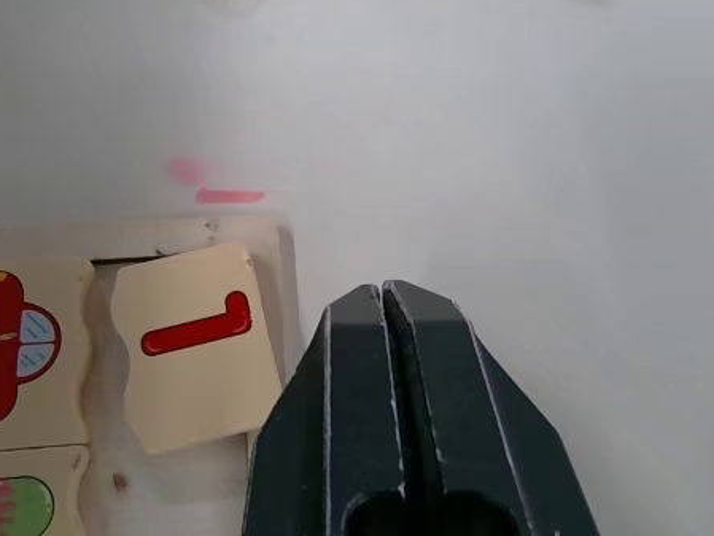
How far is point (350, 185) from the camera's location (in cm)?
13.7

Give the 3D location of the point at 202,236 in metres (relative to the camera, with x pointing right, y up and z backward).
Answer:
(-0.032, 0.007, -0.127)

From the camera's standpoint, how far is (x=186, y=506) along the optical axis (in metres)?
0.11

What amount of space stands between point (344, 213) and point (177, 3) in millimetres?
69

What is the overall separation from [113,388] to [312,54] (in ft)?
0.29

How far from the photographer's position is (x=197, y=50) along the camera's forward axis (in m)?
0.15

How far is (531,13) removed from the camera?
0.16 m

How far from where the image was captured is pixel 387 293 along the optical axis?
0.10 metres

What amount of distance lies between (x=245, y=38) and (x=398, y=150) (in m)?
0.05

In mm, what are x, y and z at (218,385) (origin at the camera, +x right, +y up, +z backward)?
(-26, -22, -115)

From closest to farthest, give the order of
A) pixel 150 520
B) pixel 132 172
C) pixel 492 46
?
pixel 150 520 → pixel 132 172 → pixel 492 46

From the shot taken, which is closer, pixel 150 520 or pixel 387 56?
pixel 150 520

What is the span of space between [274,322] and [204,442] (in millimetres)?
26

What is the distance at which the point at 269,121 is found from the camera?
0.462ft

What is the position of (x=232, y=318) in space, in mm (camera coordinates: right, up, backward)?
(-24, -10, -119)

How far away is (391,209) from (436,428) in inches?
3.04

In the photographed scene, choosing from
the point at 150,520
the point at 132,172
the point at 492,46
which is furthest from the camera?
the point at 492,46

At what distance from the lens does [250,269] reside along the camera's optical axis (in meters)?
0.12

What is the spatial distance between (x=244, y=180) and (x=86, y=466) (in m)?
0.07

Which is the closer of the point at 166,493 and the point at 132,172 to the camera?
the point at 166,493

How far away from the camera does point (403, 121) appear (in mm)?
144

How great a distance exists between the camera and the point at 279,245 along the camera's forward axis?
0.13 m

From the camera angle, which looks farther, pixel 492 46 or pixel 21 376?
pixel 492 46
